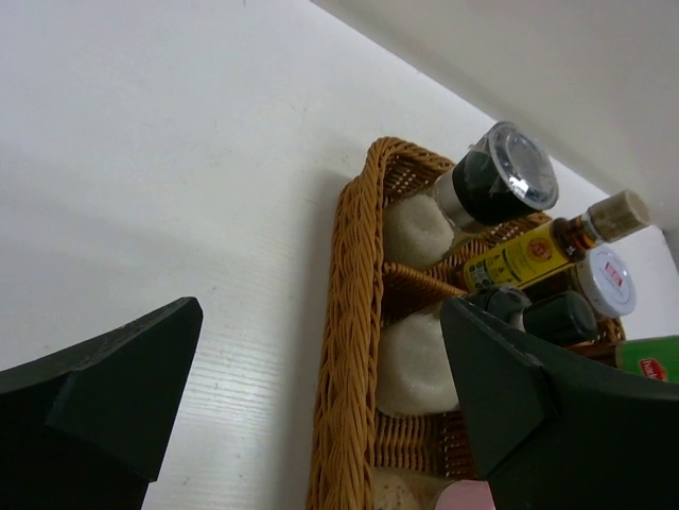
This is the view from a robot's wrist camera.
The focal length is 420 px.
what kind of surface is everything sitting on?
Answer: it's all on a plain, smooth white surface.
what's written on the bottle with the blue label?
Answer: the bottle's label is actually yellow, not blue, and its writing is too blurry to read.
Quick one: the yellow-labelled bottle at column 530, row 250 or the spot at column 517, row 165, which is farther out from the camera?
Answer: Looking at the spot at column 517, row 165 and the yellow-labelled bottle at column 530, row 250, the one further back is the yellow-labelled bottle.
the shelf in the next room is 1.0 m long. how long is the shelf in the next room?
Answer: the shelf in the next room is 1.0 m long.
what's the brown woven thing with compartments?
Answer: a wicker basket
